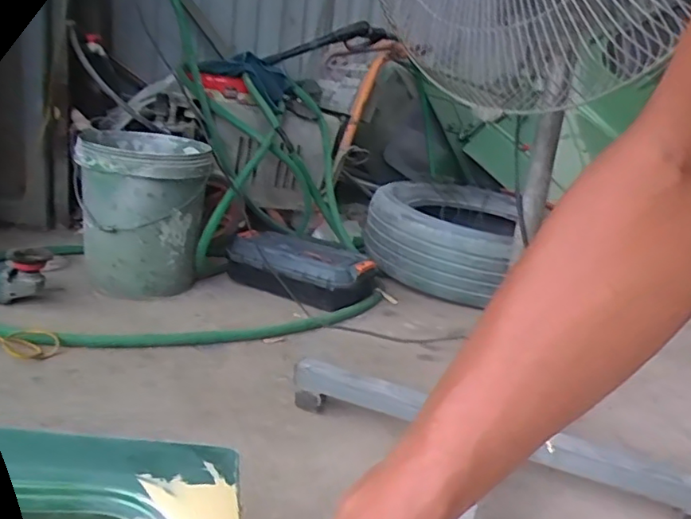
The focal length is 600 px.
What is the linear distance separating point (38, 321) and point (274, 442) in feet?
1.855

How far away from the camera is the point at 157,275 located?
1363mm

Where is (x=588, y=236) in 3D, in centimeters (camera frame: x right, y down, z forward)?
(11.4, -1.1, 28.0)

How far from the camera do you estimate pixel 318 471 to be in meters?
0.885

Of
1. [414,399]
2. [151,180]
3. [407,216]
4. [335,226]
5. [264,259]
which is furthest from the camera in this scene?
[335,226]

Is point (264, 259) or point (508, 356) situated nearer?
point (508, 356)

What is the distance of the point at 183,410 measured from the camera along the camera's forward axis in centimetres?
99.5

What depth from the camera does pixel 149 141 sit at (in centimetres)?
151.5

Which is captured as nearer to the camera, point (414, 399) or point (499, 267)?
point (414, 399)

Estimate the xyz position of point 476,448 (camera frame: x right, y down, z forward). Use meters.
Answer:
(0.058, 0.083, 0.263)

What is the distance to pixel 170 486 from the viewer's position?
1.677 feet

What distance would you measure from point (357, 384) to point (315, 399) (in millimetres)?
79

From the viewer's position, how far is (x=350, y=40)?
2087mm

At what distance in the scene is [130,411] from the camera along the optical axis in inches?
38.24

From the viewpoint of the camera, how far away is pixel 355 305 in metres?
1.464

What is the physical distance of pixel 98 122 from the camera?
1.736 meters

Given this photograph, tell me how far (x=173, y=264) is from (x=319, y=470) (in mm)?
685

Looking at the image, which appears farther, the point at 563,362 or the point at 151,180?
the point at 151,180

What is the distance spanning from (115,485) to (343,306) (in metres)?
1.014

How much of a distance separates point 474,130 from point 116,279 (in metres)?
1.783

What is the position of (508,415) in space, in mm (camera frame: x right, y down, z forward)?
(73, 70, 268)

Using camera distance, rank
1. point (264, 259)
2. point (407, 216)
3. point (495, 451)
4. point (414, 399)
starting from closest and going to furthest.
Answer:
point (495, 451), point (414, 399), point (264, 259), point (407, 216)

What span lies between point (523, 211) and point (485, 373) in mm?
590
